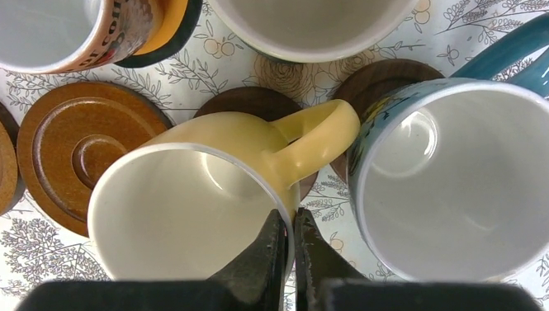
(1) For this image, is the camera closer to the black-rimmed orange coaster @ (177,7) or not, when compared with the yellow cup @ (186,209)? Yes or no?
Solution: No
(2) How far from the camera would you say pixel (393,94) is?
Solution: 16.2 centimetres
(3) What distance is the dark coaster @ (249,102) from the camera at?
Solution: 22.9 centimetres
